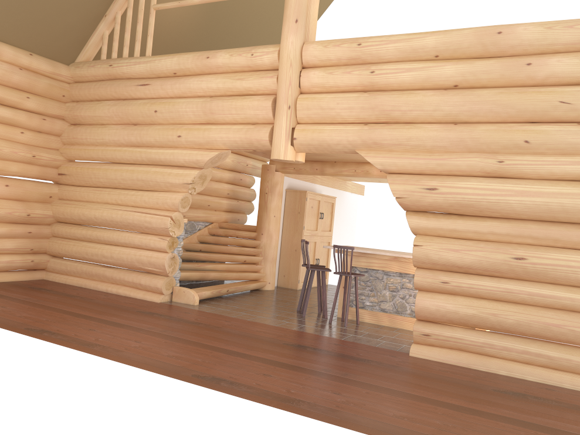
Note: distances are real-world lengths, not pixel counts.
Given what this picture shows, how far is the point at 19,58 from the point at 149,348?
260 inches

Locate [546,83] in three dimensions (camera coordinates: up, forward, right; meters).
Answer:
(1.71, 6.61, 3.27)

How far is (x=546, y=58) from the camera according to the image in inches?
258

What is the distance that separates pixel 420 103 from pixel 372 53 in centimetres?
110

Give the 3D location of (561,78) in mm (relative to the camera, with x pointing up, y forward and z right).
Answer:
(1739, 6483, 3390)

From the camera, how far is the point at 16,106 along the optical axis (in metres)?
9.76

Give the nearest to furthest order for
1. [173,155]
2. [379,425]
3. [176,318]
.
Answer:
[379,425], [176,318], [173,155]

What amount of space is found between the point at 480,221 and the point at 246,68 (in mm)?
4542

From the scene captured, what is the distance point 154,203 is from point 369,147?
4.17 meters

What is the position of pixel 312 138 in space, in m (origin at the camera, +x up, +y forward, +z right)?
(1.20, 7.93, 0.34)

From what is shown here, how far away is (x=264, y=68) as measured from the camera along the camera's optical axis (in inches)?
338

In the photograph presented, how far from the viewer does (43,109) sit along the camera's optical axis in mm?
10173

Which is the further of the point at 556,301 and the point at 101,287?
the point at 101,287

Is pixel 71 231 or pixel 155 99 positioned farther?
pixel 71 231

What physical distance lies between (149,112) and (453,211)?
571cm

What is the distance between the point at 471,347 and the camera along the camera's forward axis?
6.72m

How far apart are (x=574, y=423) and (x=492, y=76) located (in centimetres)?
426

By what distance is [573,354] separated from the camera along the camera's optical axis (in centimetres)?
619

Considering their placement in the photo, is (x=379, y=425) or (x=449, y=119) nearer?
(x=379, y=425)

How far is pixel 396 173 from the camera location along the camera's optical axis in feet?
24.5

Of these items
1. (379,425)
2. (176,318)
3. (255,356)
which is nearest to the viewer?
(379,425)

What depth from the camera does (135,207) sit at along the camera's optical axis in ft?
31.8

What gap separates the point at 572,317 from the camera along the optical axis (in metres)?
6.22
